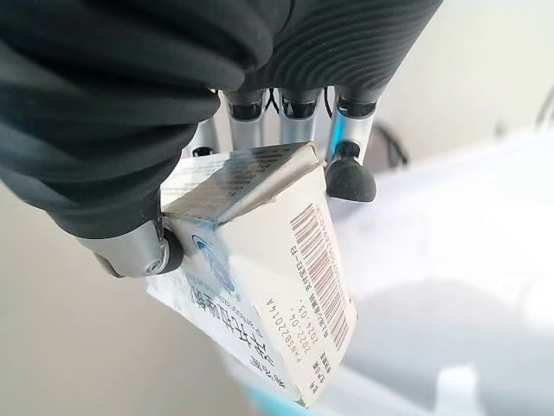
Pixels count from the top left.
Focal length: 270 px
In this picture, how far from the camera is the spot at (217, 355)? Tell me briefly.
Close to 69.4 cm.
